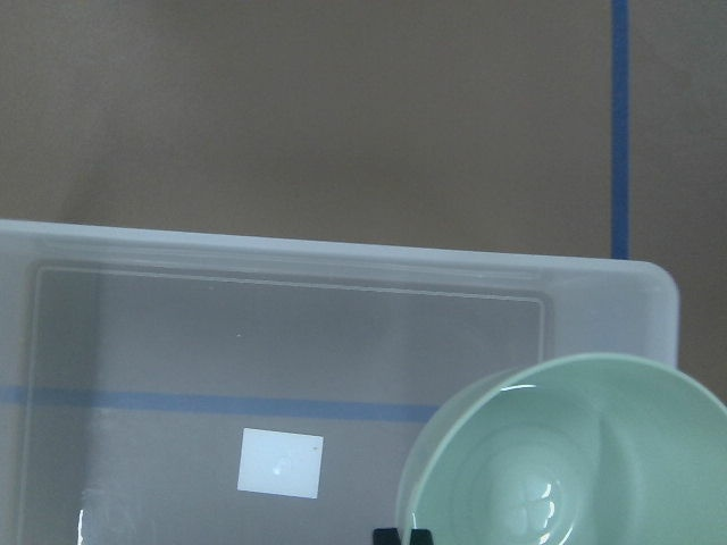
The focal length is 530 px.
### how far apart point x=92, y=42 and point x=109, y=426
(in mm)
224

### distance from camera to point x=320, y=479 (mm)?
302

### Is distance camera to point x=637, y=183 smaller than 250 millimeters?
Nope.

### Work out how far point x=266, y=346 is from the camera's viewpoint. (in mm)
305

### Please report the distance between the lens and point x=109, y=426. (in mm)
301

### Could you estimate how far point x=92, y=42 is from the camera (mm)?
310

